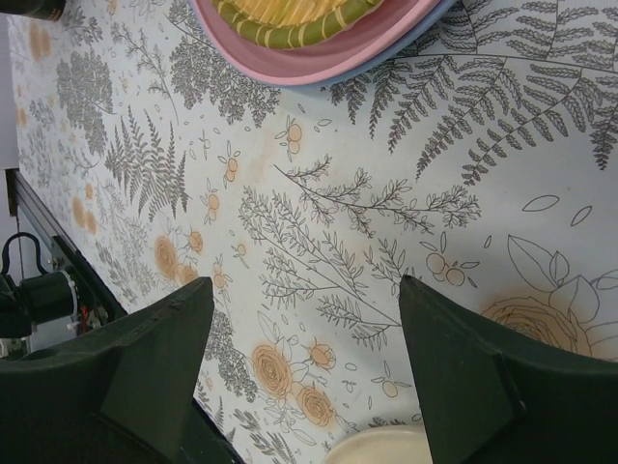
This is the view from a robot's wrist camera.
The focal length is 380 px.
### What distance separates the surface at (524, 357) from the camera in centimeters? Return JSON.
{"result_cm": 7}

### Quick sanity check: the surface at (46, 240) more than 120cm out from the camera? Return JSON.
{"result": false}

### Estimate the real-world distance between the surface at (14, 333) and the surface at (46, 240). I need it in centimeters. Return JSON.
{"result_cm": 20}

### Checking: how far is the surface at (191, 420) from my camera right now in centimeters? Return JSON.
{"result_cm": 38}

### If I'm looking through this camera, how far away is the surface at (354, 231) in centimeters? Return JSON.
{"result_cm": 20}

